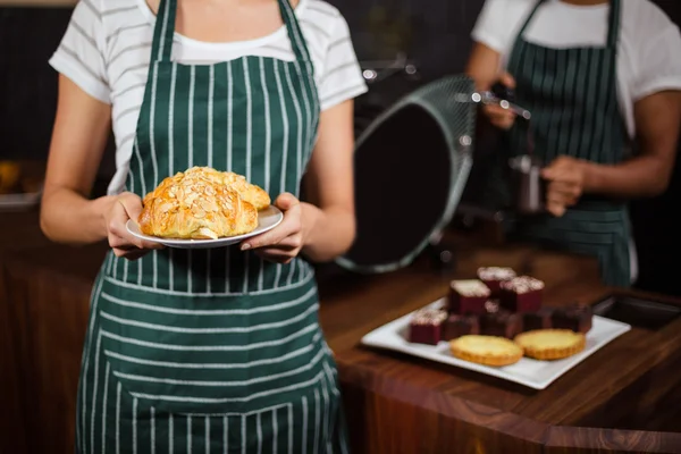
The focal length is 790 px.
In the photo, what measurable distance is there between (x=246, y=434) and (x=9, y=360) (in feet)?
3.23

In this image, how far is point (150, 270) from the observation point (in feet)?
3.91

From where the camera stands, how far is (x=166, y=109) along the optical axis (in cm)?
115

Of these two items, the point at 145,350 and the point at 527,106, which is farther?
the point at 527,106

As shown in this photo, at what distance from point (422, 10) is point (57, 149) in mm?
1919

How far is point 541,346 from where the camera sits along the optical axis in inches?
51.0

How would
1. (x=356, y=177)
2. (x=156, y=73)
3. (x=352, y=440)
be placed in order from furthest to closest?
(x=356, y=177) > (x=352, y=440) > (x=156, y=73)

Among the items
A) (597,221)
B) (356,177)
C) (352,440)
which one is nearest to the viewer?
(352,440)

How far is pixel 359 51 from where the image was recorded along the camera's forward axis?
3.03 metres

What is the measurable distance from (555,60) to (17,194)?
1.56 meters

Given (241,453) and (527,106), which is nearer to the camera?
(241,453)

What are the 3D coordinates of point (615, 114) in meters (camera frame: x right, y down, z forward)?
(0.68, -0.28, 1.97)

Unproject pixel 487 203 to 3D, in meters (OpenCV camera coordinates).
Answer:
(0.40, -0.06, 2.18)

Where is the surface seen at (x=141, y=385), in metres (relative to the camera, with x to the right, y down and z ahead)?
(-0.30, 0.24, 1.20)

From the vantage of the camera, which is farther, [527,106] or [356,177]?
[527,106]

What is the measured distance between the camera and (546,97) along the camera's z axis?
2.05 metres

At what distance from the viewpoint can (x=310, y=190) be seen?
1333 millimetres

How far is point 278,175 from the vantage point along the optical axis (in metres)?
1.21

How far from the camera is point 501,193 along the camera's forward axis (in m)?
2.07

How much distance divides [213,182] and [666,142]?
4.10 feet

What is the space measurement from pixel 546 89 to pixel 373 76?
1.78 feet

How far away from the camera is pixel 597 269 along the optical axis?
183cm

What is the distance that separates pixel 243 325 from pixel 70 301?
0.67 m
